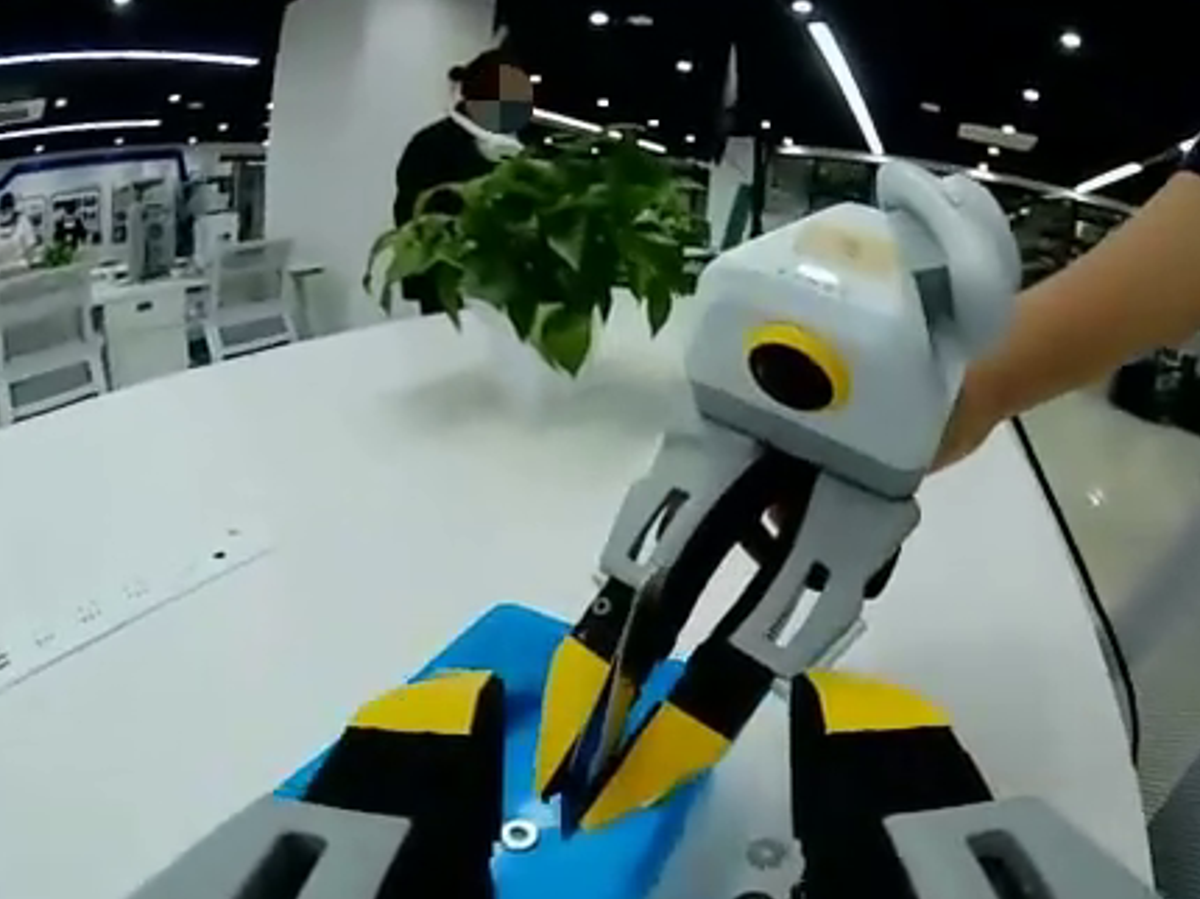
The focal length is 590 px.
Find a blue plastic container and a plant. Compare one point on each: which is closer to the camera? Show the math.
Blue plastic container: at (570, 897), depth ≈ 16.2 cm
Plant: at (584, 216), depth ≈ 57.7 cm
Comparison: 16.2 < 57.7
Answer: blue plastic container
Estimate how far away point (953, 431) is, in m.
0.186
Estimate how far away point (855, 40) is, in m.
3.653
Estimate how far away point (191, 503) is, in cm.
39.6
